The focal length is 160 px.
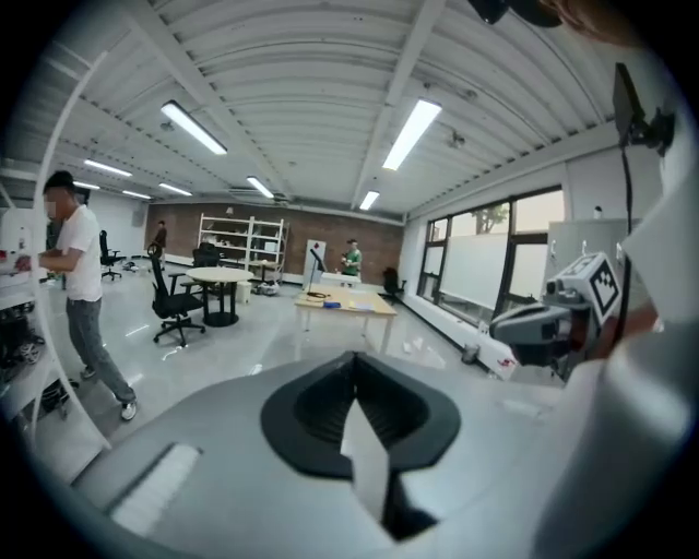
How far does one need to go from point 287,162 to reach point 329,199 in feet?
6.59

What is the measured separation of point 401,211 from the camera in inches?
182.00

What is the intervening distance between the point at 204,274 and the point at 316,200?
3.78m

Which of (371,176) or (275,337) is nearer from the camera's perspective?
(275,337)

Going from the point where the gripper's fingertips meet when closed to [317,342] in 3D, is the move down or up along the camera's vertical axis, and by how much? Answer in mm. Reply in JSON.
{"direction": "down", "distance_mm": 843}

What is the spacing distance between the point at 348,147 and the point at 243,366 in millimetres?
2943

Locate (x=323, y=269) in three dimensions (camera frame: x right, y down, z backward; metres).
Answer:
(-0.268, -0.041, -1.659)

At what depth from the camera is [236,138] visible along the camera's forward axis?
5.014 ft

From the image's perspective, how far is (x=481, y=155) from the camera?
58.33 inches

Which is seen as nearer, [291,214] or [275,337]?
[275,337]

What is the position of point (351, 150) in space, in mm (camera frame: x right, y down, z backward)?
(13, -1780, -2063)

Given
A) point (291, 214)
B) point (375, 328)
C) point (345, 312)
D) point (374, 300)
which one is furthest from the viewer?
point (291, 214)

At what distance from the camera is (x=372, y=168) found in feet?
8.29

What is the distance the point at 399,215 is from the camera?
193.67 inches

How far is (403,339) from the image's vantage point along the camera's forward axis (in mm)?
2427

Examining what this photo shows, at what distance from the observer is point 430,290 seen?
3.77 m

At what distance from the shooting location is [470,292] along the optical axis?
2517 mm

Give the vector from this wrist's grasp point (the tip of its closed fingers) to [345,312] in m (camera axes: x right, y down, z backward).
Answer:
(-0.048, 0.295, -1.313)

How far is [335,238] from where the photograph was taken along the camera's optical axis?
4.91m

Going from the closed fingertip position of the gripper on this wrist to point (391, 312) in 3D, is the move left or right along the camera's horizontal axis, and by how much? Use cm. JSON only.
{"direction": "right", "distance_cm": 38.1}

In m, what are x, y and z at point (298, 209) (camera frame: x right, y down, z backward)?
(-1.492, -1.862, -4.496)

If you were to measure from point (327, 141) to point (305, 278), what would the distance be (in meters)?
3.32

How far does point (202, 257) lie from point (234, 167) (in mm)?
1972

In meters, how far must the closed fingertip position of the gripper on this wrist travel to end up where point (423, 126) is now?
1.72

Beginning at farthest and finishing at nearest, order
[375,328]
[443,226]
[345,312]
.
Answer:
[443,226] → [375,328] → [345,312]

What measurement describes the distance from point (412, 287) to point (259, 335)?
3732 mm

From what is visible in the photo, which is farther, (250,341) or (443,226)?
(443,226)
